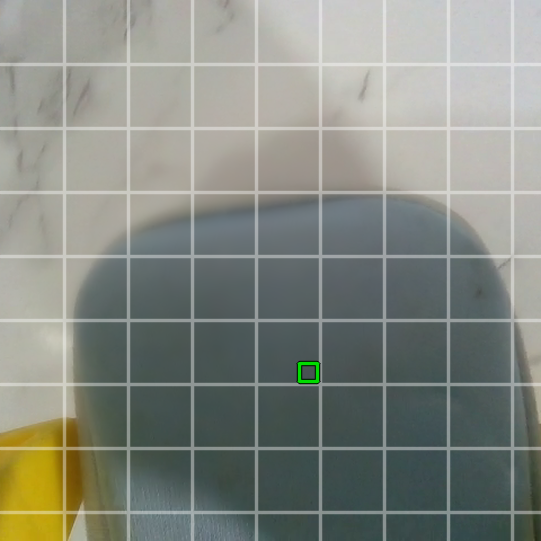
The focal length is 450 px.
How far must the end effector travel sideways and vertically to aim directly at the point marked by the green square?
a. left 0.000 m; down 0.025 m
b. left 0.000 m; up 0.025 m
b. left 0.000 m; up 0.025 m

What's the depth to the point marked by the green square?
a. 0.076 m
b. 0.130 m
a. 0.076 m

